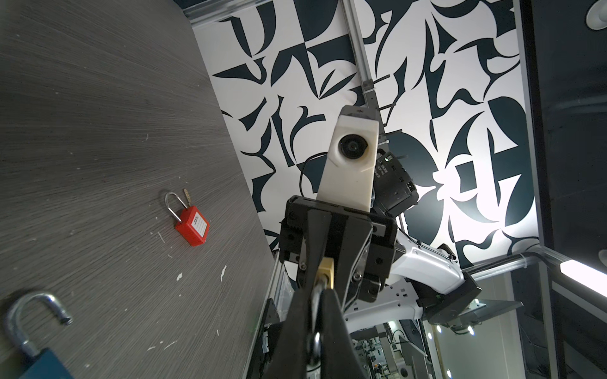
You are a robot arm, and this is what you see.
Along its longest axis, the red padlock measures 8cm.
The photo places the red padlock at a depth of 32cm.
